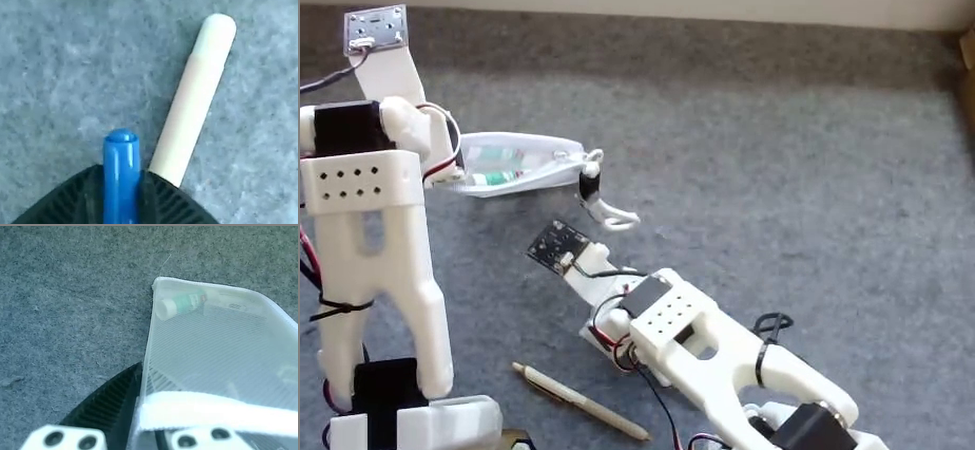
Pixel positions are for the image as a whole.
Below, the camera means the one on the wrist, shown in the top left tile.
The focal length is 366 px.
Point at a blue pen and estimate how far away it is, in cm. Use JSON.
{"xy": [121, 157], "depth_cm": 11.4}
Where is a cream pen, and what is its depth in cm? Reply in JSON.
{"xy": [191, 104], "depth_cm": 12.5}
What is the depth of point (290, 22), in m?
0.13
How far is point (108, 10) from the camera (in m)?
0.13
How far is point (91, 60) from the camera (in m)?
0.13
